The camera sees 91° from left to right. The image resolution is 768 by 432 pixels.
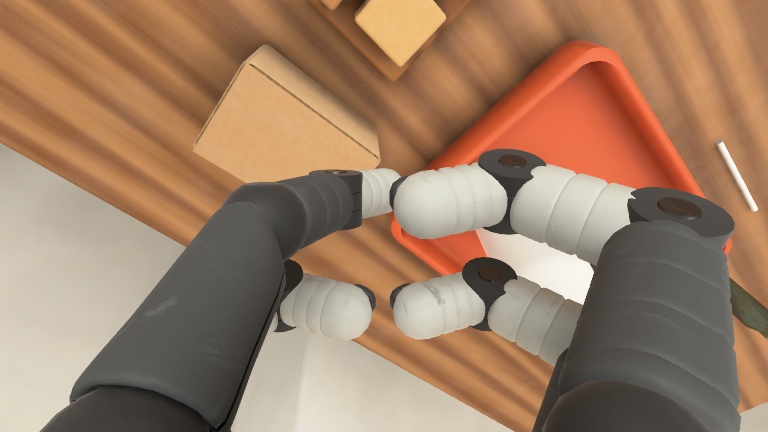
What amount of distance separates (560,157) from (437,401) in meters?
1.103

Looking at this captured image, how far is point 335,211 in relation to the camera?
0.323 ft

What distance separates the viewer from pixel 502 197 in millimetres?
88

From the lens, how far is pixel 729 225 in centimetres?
6.9

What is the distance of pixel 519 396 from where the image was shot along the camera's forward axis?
67.2 cm

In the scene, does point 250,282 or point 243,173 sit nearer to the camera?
point 250,282

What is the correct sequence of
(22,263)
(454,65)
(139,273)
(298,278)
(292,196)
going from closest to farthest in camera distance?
(292,196) < (298,278) < (454,65) < (22,263) < (139,273)

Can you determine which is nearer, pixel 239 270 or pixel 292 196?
pixel 239 270

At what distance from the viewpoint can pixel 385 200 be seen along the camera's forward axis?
123 mm

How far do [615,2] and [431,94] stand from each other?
0.576 feet

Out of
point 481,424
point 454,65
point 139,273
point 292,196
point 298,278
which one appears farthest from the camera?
point 481,424

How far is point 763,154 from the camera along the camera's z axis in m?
0.431

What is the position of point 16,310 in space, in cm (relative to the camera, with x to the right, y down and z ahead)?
(-85.8, 22.1, 89.0)

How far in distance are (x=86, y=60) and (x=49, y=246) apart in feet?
3.210

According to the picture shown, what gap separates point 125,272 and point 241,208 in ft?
4.315

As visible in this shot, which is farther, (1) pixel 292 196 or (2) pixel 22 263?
(2) pixel 22 263

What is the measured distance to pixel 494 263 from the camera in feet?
0.384

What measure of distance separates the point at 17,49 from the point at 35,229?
0.969 meters

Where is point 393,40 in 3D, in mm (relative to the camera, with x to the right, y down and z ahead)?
(7, -133, 289)

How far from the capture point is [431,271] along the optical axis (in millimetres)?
496

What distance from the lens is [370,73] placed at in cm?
35.5

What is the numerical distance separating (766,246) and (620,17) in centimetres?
40.7

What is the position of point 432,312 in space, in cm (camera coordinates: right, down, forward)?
(1.3, 2.7, 10.5)
